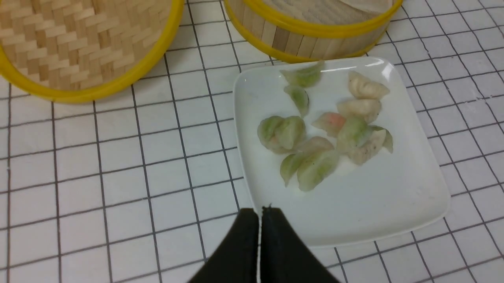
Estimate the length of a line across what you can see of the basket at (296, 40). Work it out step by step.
Actual size ≈ 20.2 cm
Edge pixels: (238, 31), (384, 31)
Size in the image = 384 - 238 = 146 px
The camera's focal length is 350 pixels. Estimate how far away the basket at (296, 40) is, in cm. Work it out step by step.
Depth = focal length * actual size / size in the image = 350 * 20.2 / 146 = 48.4 cm
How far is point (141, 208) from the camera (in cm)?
39.3
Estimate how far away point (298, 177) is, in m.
0.413
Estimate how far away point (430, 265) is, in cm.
40.2
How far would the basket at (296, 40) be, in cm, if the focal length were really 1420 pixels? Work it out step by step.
Depth = focal length * actual size / size in the image = 1420 * 20.2 / 146 = 196.5 cm
